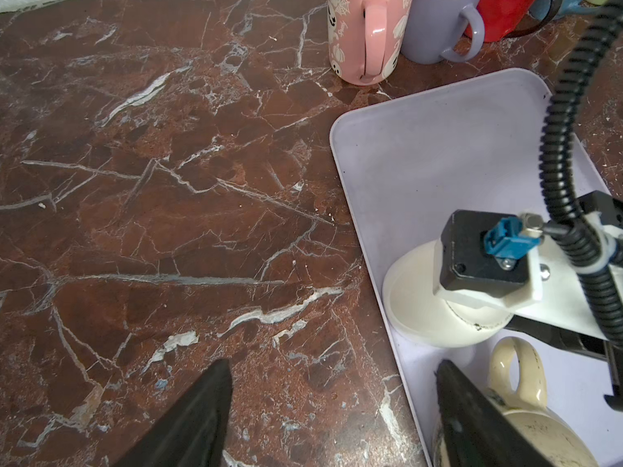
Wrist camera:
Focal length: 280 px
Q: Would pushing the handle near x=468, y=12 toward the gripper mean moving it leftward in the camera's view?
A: Yes
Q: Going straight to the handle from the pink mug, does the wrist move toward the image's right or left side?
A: Right
